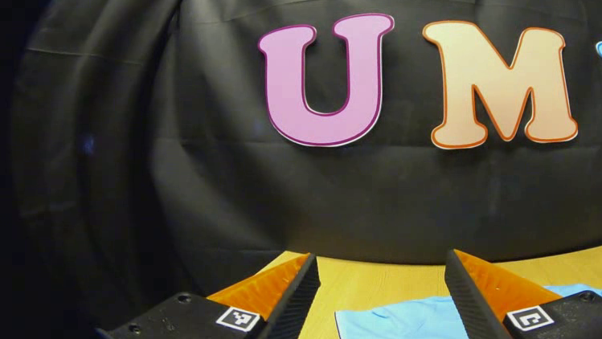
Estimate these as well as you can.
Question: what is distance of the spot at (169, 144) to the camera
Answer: approx. 684mm

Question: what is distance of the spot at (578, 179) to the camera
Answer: approx. 286mm

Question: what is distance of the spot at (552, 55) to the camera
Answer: approx. 277mm

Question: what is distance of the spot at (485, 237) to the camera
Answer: approx. 414mm

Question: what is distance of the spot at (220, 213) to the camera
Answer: approx. 652mm

